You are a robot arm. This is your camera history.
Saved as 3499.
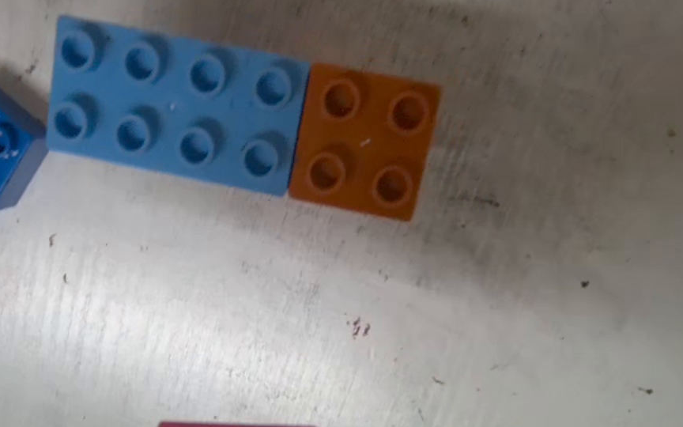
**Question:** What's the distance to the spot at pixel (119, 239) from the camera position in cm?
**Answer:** roughly 18.8 cm

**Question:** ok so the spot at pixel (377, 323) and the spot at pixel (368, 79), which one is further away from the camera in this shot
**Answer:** the spot at pixel (377, 323)

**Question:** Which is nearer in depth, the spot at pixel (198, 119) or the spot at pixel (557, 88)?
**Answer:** the spot at pixel (198, 119)

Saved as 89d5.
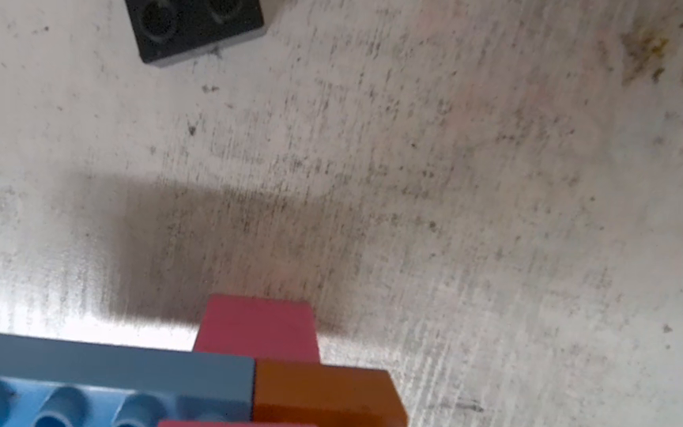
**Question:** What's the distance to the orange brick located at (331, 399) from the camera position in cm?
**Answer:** roughly 11.1 cm

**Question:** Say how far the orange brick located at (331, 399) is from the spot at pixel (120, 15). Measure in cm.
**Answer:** roughly 11.2 cm

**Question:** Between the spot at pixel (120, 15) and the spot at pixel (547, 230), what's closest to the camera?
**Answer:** the spot at pixel (120, 15)

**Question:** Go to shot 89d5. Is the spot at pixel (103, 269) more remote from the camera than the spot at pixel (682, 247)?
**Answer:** no

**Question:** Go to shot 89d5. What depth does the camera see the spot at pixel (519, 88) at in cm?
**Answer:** roughly 16.6 cm

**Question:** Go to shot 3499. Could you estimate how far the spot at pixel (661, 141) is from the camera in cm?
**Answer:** roughly 20.8 cm

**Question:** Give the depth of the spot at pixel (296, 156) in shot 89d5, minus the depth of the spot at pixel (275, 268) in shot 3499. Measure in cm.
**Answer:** -3.8 cm

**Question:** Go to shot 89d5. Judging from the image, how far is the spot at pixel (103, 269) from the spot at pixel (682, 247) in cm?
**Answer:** roughly 17.4 cm

